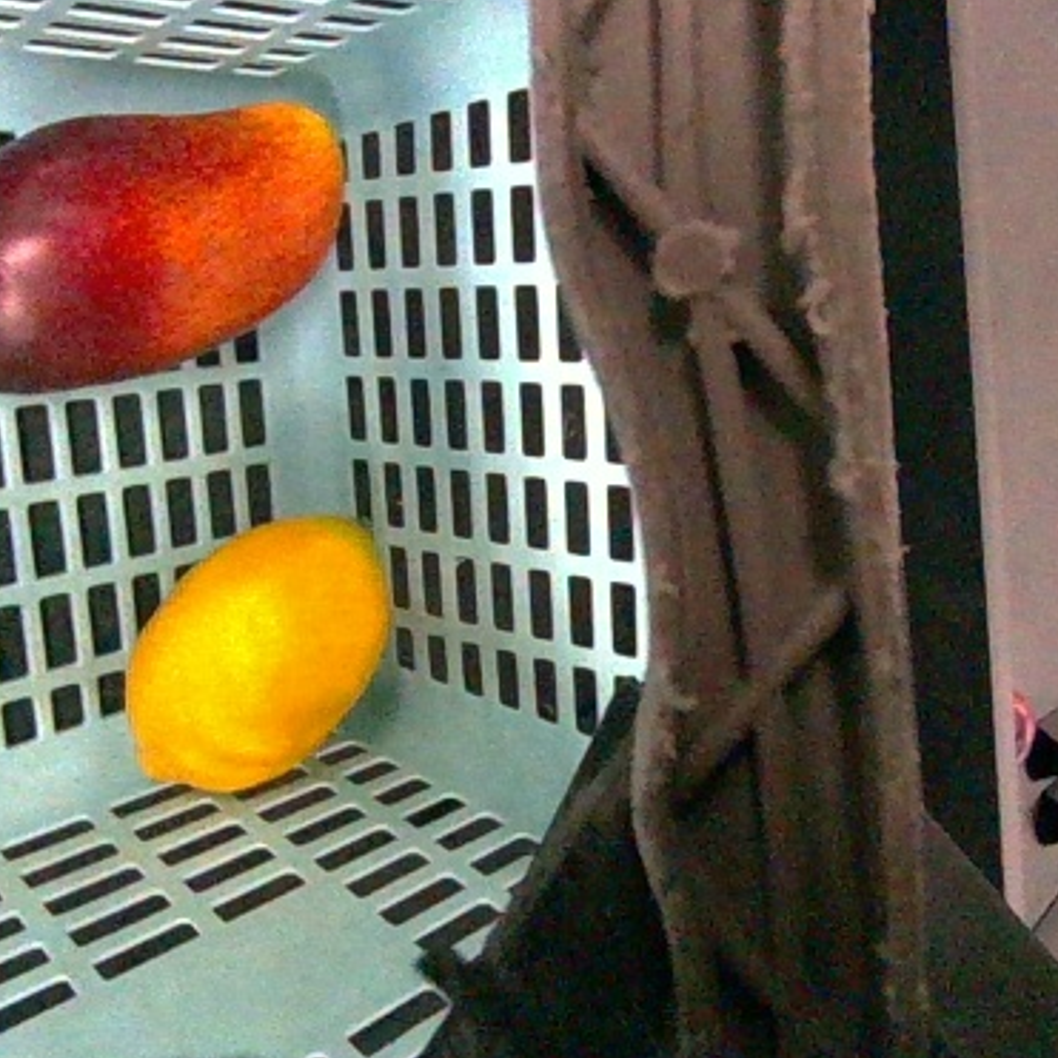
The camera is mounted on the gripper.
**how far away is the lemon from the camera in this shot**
0.320 meters

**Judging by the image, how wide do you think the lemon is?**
0.064 meters

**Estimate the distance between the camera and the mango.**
0.270 meters

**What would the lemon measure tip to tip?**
0.095 meters

